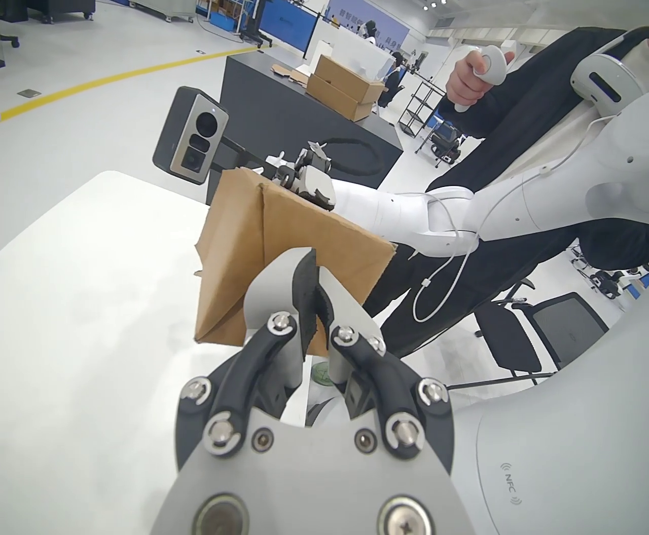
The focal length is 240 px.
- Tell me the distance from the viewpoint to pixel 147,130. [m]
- I'd estimate 1.75 m.
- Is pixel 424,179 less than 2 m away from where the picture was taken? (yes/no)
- No.
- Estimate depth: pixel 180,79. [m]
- That's 2.49 m.
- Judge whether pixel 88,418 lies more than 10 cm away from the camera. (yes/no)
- Yes.
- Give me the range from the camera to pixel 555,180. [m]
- It's about 0.28 m away.
